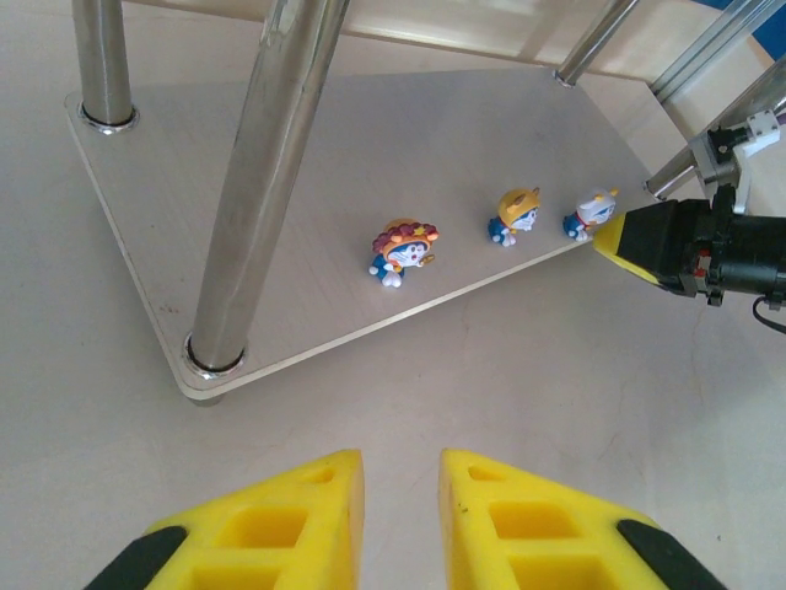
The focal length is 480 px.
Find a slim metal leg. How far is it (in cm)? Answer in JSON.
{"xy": [301, 27], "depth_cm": 9.3}
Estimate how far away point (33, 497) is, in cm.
23.6
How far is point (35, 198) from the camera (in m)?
0.305
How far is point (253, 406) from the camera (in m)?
0.300
